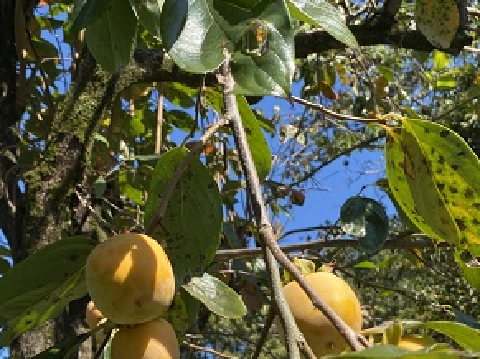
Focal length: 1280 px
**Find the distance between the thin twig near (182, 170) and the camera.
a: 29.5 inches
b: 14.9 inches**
a

